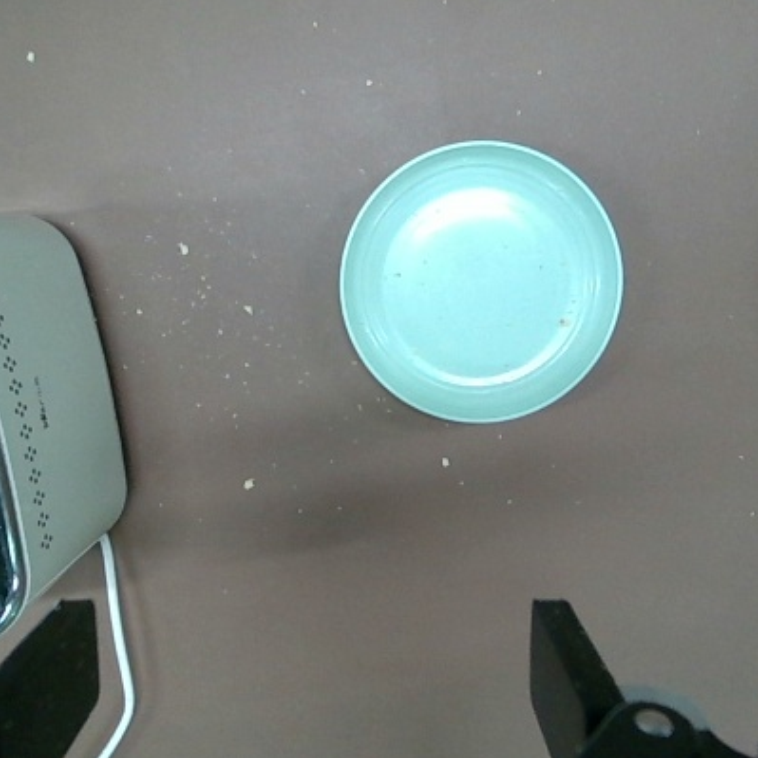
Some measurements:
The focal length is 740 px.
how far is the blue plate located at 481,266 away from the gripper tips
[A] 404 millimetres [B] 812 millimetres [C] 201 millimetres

A

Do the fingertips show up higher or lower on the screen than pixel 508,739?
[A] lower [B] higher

B

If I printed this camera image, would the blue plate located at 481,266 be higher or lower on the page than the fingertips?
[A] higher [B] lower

A

